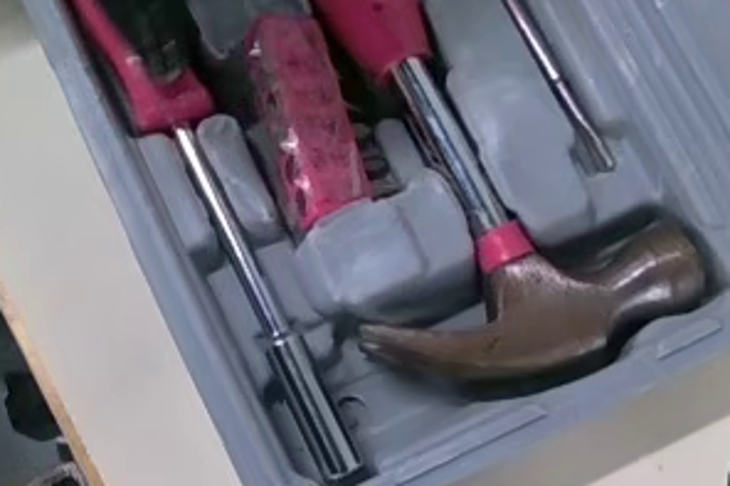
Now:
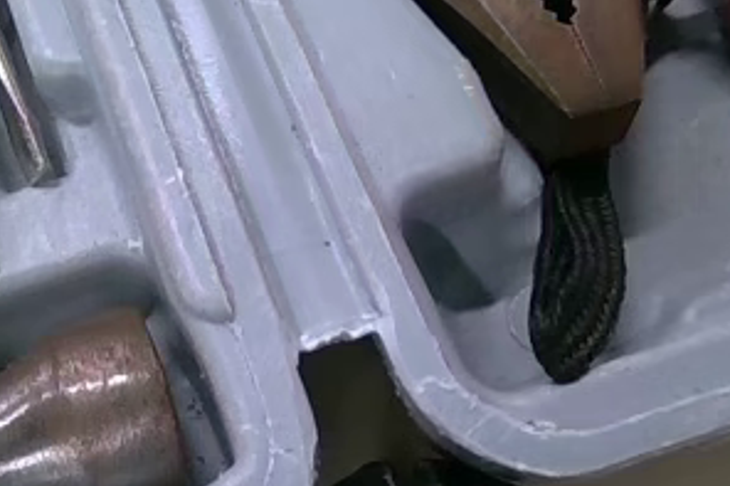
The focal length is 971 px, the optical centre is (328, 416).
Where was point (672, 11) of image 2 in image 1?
out of view
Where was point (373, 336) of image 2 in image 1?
out of view
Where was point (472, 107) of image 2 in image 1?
out of view
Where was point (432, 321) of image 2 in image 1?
out of view
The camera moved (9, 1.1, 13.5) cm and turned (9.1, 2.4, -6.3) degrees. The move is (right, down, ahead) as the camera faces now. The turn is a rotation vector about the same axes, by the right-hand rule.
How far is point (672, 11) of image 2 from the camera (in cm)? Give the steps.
Match in image 1: out of view, so can't triangulate
Depth by eye ≈ 11.0 cm
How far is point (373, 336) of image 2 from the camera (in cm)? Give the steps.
Match in image 1: out of view, so can't triangulate
Depth by eye ≈ 8.6 cm
